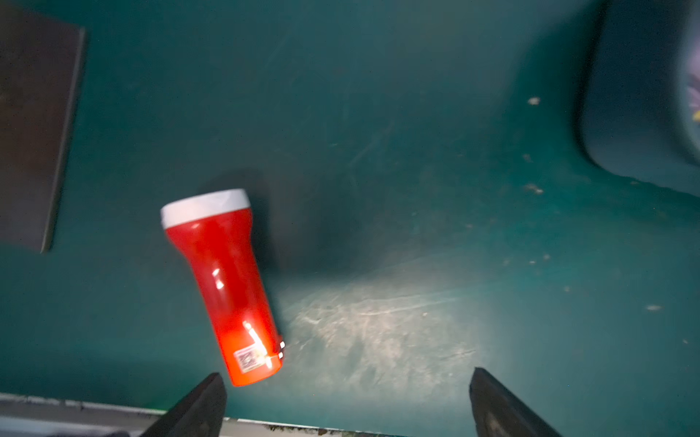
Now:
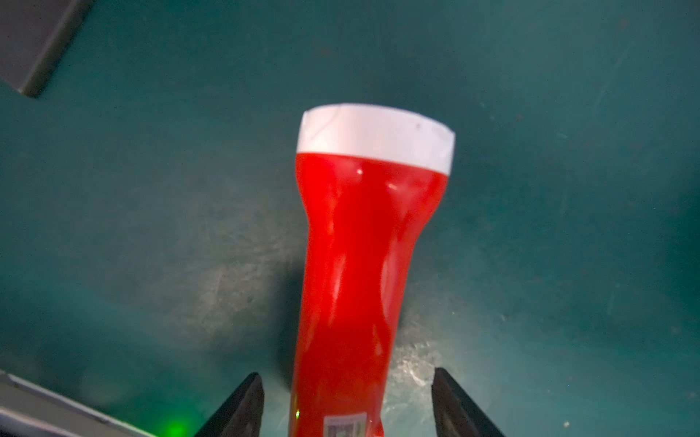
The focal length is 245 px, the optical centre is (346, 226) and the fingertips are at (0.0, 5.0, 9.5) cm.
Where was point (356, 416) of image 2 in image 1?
[251, 346]
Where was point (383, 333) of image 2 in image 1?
[248, 289]
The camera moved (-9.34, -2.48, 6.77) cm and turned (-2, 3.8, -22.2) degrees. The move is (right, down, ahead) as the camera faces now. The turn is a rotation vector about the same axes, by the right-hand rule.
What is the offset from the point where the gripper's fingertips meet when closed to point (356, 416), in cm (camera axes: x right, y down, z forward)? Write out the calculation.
In image 1: (251, 346)
Lens distortion: small
With the camera's turn undone = (251, 346) rotated by (2, -3.8, 22.2) degrees = (196, 291)
Parallax in x = 196 - 356 = -160 px
Pixels from centre = 196 - 346 = -150 px
Depth = (focal length * move right - pixels from centre * move ahead) / parallax = (245 * (-9.34) - (-150) * 6.77) / (-160) = (-2288.3 - (-1015.5)) / (-160) = -1272.8 / (-160) = 8.0 cm
Right of the camera ≈ 0.3 cm
Down from the camera ≈ 5.8 cm
From the fingertips = (right, down, depth) - fingertips = (0.3, 5.8, 8.0) - (0.0, 5.0, 9.5) = (0.3, 0.8, -1.5) cm
Between the fingers? yes
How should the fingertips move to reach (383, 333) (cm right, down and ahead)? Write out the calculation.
In image 1: (248, 289)
Lens distortion: small
With the camera's turn undone = (248, 289) rotated by (2, -3.8, 22.2) degrees = (214, 236)
Parallax in x = 214 - 383 = -169 px
Pixels from centre = 214 - 346 = -132 px
Depth = (focal length * move right - pixels from centre * move ahead) / parallax = (245 * (-9.34) - (-132) * 6.77) / (-169) = (-2288.3 - (-893.64)) / (-169) = -1394.66 / (-169) = 8.3 cm
Right of the camera ≈ 1.2 cm
Down from the camera ≈ 3.4 cm
From the fingertips = (right, down, depth) - fingertips = (1.2, 3.4, 8.3) - (0.0, 5.0, 9.5) = (1.2, -1.6, -1.2) cm
Between the fingers? no
